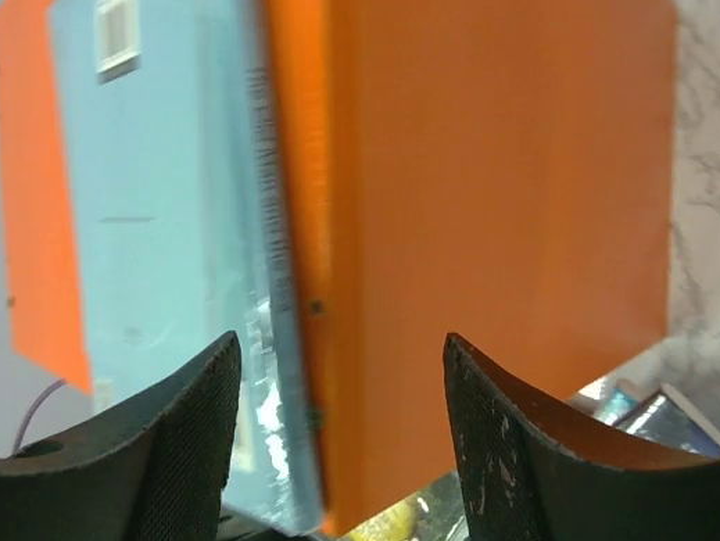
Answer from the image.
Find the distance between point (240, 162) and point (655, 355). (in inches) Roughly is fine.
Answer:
15
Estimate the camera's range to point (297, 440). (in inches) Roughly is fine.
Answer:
6
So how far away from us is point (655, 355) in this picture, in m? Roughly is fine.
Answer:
0.42
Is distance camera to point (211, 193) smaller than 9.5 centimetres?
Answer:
no
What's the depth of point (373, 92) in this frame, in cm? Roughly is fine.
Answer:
16
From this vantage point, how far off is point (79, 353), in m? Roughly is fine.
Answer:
0.29
